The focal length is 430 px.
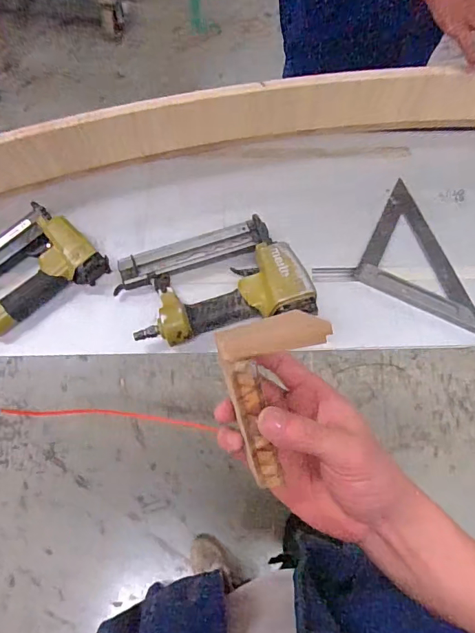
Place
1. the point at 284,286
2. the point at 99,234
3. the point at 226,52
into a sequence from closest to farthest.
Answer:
1. the point at 284,286
2. the point at 99,234
3. the point at 226,52

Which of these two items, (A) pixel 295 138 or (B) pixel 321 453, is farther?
(A) pixel 295 138

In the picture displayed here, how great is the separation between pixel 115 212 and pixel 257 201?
220mm

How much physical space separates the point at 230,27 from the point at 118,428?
1805 mm

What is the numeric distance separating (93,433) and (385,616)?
120.2 centimetres

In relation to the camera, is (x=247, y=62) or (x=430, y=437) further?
(x=247, y=62)

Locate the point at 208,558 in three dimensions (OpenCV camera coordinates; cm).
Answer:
(-8.1, 67.0, 120.3)

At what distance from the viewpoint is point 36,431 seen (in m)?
1.311

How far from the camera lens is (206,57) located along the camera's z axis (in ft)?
6.719

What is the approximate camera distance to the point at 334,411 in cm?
29.9

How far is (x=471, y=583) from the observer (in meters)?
0.276

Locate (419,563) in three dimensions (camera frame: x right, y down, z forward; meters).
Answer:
(0.119, 0.161, 0.283)

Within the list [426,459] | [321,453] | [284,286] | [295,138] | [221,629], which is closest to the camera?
[321,453]

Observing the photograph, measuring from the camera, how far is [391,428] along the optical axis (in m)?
1.383

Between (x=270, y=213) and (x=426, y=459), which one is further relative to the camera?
(x=426, y=459)

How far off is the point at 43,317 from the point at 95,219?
0.538 feet

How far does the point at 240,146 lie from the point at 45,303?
0.385 meters

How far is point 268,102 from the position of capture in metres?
0.668

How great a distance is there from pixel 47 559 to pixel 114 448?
0.341 m

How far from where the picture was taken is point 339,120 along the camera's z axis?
0.693 m

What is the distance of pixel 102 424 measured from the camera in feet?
4.396

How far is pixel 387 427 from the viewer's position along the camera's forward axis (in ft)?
4.542

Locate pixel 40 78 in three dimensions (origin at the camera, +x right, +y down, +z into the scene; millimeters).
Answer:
(-940, -1137, 2071)
